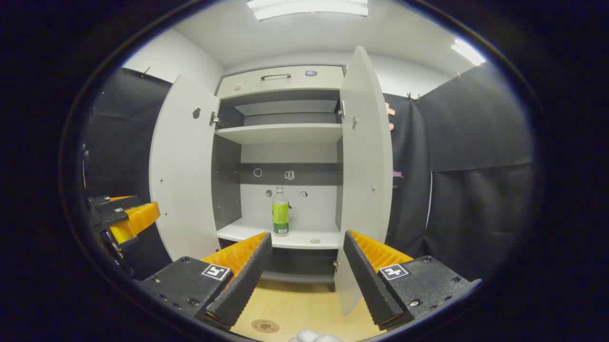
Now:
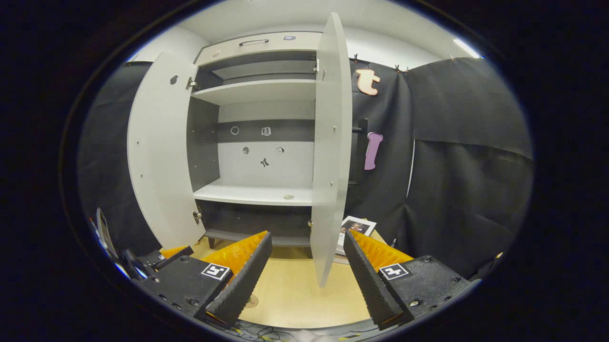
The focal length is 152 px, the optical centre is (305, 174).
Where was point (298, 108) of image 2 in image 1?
[322, 151]
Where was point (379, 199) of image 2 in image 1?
[399, 234]
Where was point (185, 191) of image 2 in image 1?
[209, 229]
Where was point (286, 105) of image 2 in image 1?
[309, 148]
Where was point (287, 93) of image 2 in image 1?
[311, 136]
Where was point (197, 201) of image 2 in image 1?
[220, 240]
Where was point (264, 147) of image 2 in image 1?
[288, 191]
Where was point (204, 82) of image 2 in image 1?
[226, 118]
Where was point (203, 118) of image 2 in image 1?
[226, 157]
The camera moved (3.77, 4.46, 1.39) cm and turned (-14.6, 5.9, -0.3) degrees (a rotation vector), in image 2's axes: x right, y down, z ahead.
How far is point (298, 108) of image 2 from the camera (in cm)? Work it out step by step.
Match in image 1: (322, 151)
Lens distortion: too large to triangulate
Estimated depth ~ 62.2 cm
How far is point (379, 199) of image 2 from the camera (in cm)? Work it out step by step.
Match in image 1: (399, 234)
Lens distortion: too large to triangulate
Estimated depth ~ 101.9 cm
